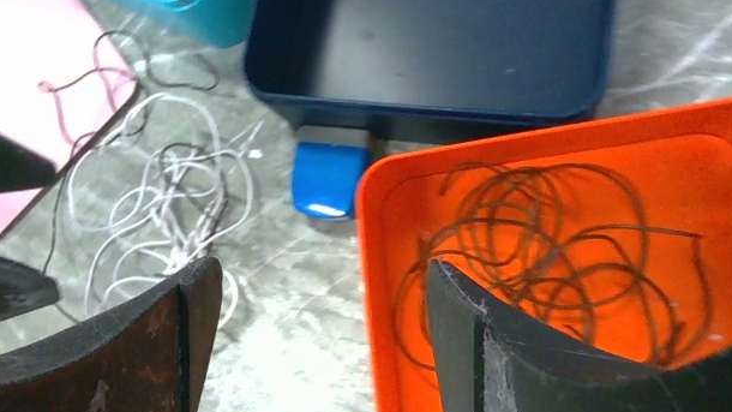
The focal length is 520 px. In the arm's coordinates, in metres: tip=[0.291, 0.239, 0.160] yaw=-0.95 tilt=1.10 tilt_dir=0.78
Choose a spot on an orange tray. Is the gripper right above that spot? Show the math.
Orange tray: pixel (375, 282)
Spot straight below the gripper: (413, 292)
Offset right in the picture ≈ -0.013 m
Offset up in the picture ≈ 0.004 m
Picture right, in the arm's axes = (cos(yaw), sin(yaw)) = (cos(-0.95), sin(-0.95)) = (0.582, -0.813)
Picture up, in the arm's axes = (-sin(yaw), cos(yaw)) = (0.813, 0.582)
Move = offset right × picture right + offset up × picture up = -0.013 × (0.582, -0.813) + 0.004 × (0.813, 0.582) = (-0.004, 0.013) m
Goal = tip + move = (0.291, 0.239) + (-0.004, 0.013) = (0.287, 0.252) m
Distance to move = √((-0.004)² + 0.013²) = 0.014 m
Lined up (within 0.02 m)? 0.014 < 0.02, so yes
